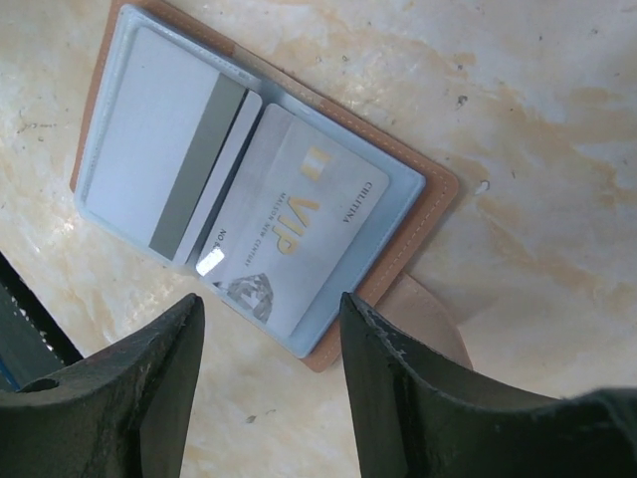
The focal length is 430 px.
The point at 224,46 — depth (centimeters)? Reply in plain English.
The distance from the camera to the point at 224,46 is 16.8 cm.
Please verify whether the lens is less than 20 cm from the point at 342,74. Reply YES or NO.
YES
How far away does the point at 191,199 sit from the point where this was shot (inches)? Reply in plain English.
The camera is separated from the point at 191,199 by 7.0 in.
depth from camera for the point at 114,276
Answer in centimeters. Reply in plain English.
Looking through the camera, the point at 114,276 is about 23.0 cm away.
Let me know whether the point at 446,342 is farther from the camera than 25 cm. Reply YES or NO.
NO
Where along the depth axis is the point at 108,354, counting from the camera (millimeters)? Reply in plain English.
The point at 108,354 lies at roughly 87 mm from the camera.
